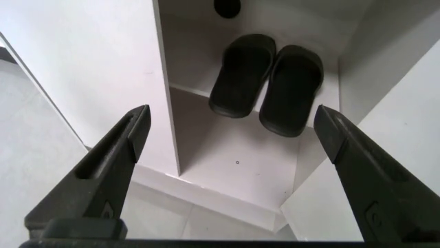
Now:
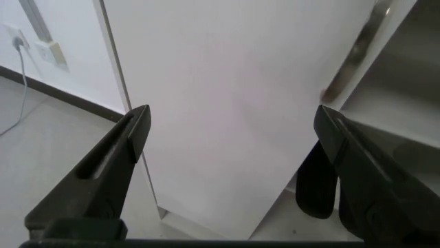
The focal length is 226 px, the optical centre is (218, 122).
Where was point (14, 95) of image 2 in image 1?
out of view
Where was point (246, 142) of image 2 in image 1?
out of view
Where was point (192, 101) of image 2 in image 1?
out of view
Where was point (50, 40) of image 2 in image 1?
out of view
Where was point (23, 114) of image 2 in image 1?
out of view
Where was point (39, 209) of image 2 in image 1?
on the gripper
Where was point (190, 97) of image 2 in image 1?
out of view
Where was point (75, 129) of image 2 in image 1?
[15, 86]
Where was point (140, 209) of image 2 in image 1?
[80, 159]
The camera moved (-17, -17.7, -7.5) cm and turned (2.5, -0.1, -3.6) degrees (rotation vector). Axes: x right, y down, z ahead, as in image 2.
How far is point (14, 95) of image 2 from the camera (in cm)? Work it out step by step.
Match in image 1: out of view, so can't triangulate
Depth ≈ 102.3 cm
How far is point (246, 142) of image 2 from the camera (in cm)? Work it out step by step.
Match in image 1: out of view, so can't triangulate
Depth ≈ 31.2 cm
